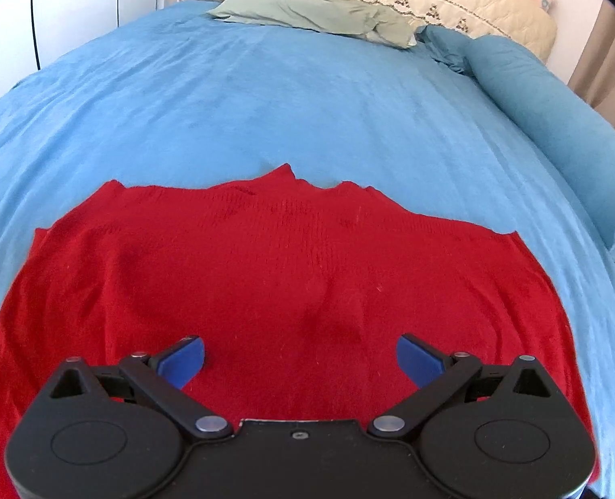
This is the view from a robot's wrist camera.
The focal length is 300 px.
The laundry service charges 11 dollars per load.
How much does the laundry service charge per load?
11 dollars
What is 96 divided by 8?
12
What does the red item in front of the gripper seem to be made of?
It seems to be made of soft, knitted fabric.
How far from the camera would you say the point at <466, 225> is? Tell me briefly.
279 mm, roughly.
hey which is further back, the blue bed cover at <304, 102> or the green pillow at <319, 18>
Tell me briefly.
I think the green pillow.
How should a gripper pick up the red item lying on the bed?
Pinch a fold of the fabric gently and lift slowly so it doesn't snag or stretch.
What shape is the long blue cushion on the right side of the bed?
Long and rounded, like a bolster
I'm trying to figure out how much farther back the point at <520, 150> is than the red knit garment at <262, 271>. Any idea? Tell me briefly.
By about 277 mm.
